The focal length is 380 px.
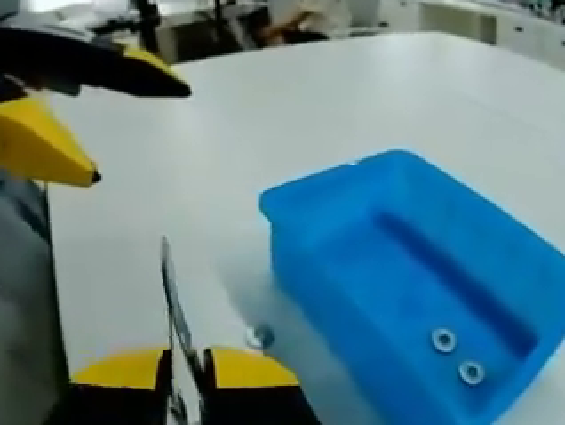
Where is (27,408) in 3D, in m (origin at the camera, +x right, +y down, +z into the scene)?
(-0.121, 0.108, 0.142)

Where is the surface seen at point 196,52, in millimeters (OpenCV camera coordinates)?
(-579, -1135, 2442)

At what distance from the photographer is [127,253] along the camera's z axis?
0.246 metres

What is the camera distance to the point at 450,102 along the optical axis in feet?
1.661

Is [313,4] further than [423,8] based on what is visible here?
No

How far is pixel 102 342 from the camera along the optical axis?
0.603 ft

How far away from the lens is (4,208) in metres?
0.215

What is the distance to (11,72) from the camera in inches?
6.54

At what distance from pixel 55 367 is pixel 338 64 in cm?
65.1

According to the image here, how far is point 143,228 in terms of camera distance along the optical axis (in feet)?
0.887

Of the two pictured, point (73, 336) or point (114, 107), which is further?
point (114, 107)

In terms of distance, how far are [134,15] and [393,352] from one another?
76.8cm

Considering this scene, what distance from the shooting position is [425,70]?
65.3cm

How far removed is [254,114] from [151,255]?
0.873 ft

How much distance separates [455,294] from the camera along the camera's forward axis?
0.708 ft

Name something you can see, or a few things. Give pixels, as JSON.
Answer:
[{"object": "blue container", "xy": [320, 253]}]

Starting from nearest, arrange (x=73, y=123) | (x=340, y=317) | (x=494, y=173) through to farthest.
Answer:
1. (x=340, y=317)
2. (x=494, y=173)
3. (x=73, y=123)

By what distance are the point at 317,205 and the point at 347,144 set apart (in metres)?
0.173
